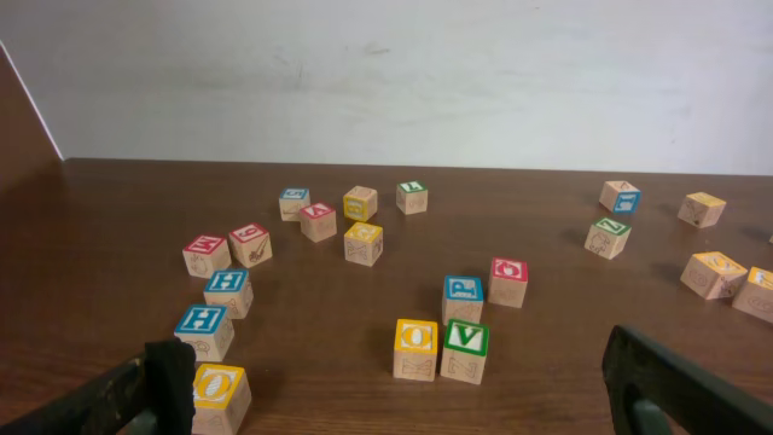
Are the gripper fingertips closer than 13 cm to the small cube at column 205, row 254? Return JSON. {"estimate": false}
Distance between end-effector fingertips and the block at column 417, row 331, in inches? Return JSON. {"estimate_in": 7.8}
